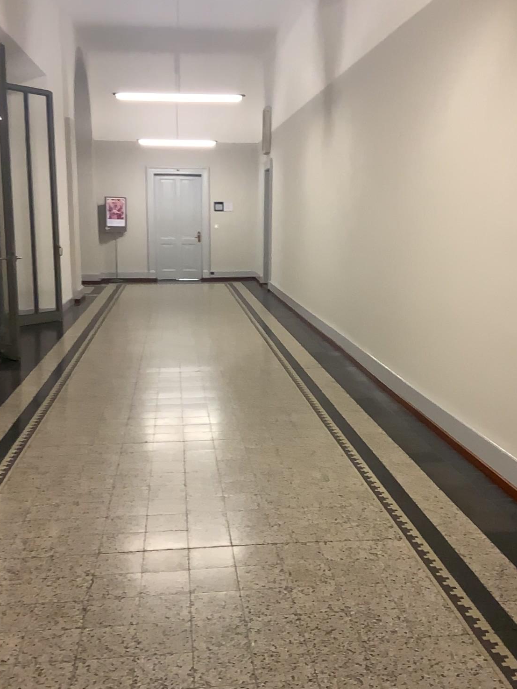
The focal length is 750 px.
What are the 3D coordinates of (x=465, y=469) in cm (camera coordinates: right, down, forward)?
(122, 74, 441)

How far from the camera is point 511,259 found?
4045 mm

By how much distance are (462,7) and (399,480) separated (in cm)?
297

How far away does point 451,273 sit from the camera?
16.2 ft

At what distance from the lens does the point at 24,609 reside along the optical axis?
2.87 m

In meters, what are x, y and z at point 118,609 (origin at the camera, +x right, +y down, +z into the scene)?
(-0.53, 1.01, 2.88)

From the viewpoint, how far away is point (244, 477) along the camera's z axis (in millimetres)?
4273

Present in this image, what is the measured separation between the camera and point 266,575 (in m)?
3.15

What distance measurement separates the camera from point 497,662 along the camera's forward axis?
2.55 meters

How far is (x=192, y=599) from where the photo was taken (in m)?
2.96

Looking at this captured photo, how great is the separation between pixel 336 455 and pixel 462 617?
6.09ft

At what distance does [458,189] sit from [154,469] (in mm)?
2609

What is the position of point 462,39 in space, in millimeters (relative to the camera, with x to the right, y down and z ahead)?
(1296, -1940, 4680)

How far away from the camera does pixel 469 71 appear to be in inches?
180

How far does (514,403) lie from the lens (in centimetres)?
406

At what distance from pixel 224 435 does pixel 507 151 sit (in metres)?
2.49
